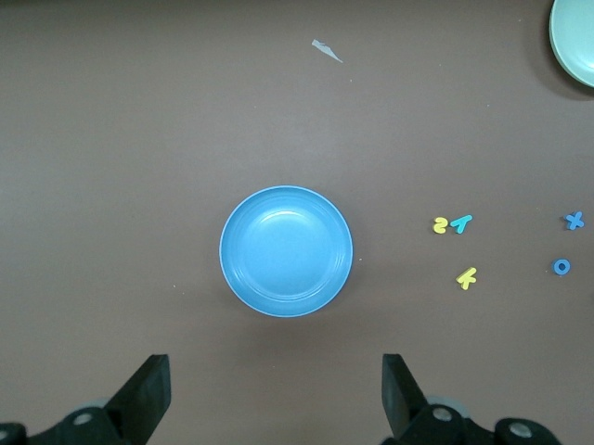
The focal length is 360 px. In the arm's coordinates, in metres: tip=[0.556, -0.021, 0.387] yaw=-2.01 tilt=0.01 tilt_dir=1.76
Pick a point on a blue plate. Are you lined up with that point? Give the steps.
Blue plate: at (285, 249)
Going straight down, the gripper lands at: (295, 243)
Gap right in the image ~ -0.016 m
Gap up in the image ~ -0.009 m
Image right, in the arm's axes = (cos(yaw), sin(yaw)) = (cos(-2.01), sin(-2.01)) = (-0.425, -0.905)
Image up, in the arm's axes = (-sin(yaw), cos(yaw)) = (0.905, -0.425)
Move = gap right * image right + gap up * image up = -0.016 * (-0.425, -0.905) + (-0.009) * (0.905, -0.425) = (-0.001, 0.018) m
New position = tip + move = (0.556, -0.021) + (-0.001, 0.018) = (0.555, -0.003) m
Distance to move = sqrt((-0.001)**2 + 0.018**2) = 0.018 m
Lined up (within 0.02 m)? 0.018 < 0.02, so yes
